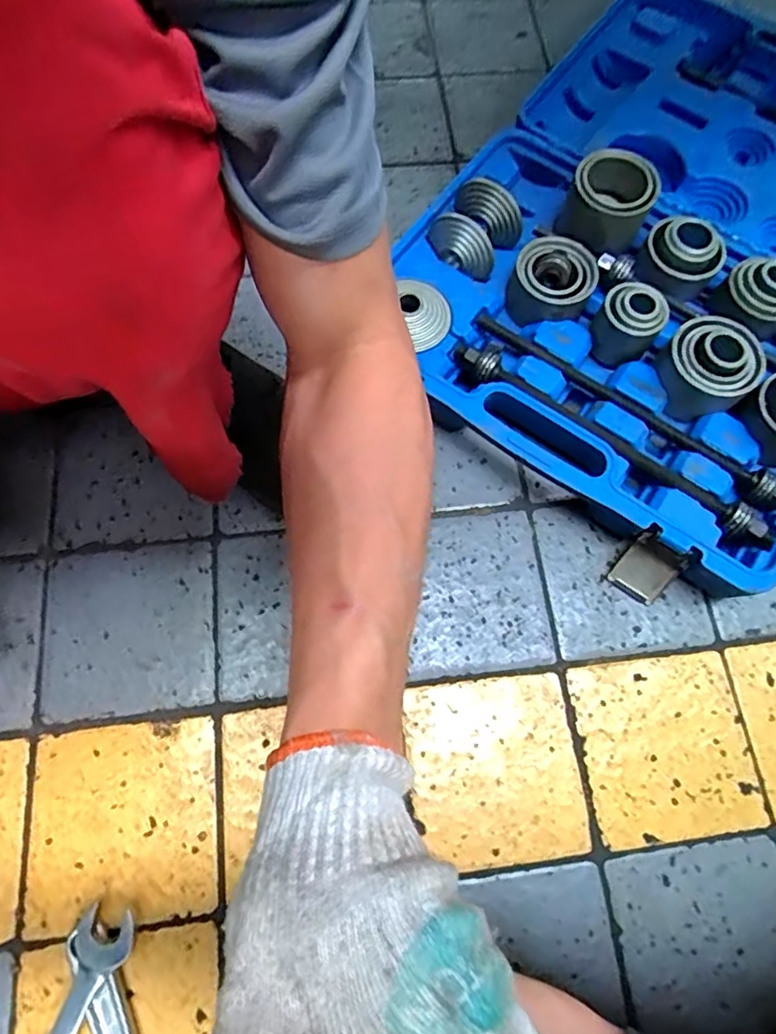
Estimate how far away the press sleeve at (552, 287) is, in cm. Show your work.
Endpoints: (508, 280), (598, 280)
Actual span ~ 9.6 cm
Apparent span = 598 - 508 = 90 px
Focal length ~ 560 px
Depth = focal length * actual span / apparent span = 560 * 9.6 / 90 = 59.7 cm
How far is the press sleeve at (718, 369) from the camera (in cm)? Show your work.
Endpoints: (656, 368), (766, 368)
Actual span ~ 11.2 cm
Apparent span = 766 - 656 = 110 px
Depth = focal length * actual span / apparent span = 560 * 11.2 / 110 = 57.0 cm
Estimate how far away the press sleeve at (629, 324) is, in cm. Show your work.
Endpoints: (654, 288), (596, 361)
Actual span ~ 9.7 cm
Apparent span = sqrt((654 - 596)**2 + (361 - 288)**2) = 93 px
Depth = focal length * actual span / apparent span = 560 * 9.7 / 93 = 58.4 cm
